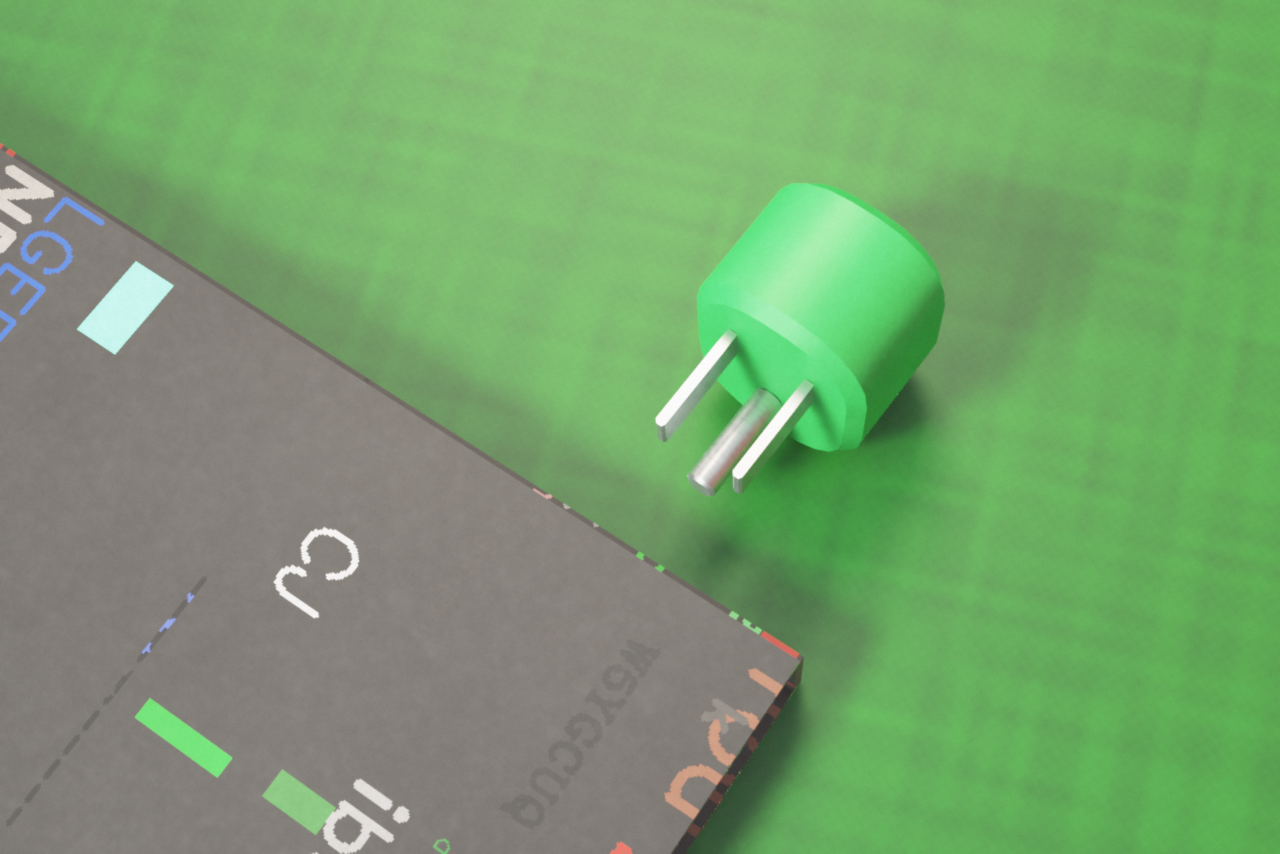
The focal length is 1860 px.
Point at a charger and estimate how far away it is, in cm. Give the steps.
Position in the image: (808, 330)
Edges: (690, 482), (891, 219)
Size in the image = √((891 − 690)² + (482 − 219)²) = 331 px
Real size ≈ 4.5 cm
Depth = focal length × real size ÷ size in the image = 1860 × 4.5 ÷ 331 = 25.3 cm
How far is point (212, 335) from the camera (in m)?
0.271
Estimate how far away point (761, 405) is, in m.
0.261
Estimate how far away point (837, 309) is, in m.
0.243
